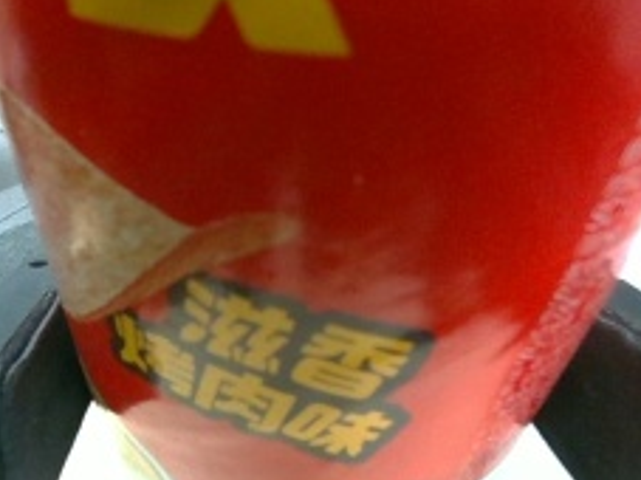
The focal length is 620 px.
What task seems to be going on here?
Gripping a snack container

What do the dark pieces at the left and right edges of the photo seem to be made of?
They look like they are made of black plastic or rubber.

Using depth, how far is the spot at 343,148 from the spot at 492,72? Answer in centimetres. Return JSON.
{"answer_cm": 1.0}

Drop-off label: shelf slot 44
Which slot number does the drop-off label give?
The label gives slot 44.

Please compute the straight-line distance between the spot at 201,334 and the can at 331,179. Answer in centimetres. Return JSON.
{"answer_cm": 2.0}

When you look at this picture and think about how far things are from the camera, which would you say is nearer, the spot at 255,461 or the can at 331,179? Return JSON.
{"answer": "can at 331,179"}

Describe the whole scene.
A shiny red snack package with yellow Chinese lettering and a picture of a chip fills most of the view, very close to the camera. Dark gripper fingers sit on either side of it. Bits of a bright white and grey background show around the edges.

